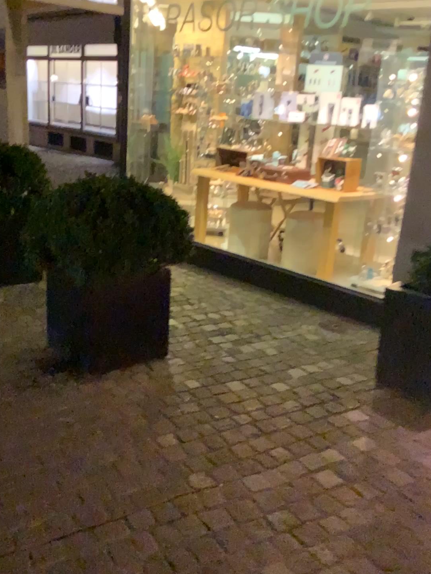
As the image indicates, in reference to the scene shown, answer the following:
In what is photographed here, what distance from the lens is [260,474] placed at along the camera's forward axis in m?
2.45

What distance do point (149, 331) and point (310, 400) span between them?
36.8 inches

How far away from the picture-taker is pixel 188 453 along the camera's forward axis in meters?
2.57

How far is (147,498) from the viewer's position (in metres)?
2.26

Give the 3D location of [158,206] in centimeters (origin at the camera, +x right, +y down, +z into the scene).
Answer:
(-29, -41, 314)

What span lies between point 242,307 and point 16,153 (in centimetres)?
194

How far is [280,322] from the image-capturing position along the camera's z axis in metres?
4.16

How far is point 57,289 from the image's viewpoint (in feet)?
10.2

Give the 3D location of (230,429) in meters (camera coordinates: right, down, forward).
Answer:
(0.06, 0.63, 2.78)

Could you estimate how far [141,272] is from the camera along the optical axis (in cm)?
310

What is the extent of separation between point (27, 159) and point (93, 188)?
1.62 m

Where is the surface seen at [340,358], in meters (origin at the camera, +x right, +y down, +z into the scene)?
(0.71, 0.41, 3.60)

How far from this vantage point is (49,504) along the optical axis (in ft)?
7.20

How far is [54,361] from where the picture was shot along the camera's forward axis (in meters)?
3.24

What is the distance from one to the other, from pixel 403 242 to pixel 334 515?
2016 mm

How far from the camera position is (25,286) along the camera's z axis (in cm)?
460

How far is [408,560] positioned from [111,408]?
1.44 m
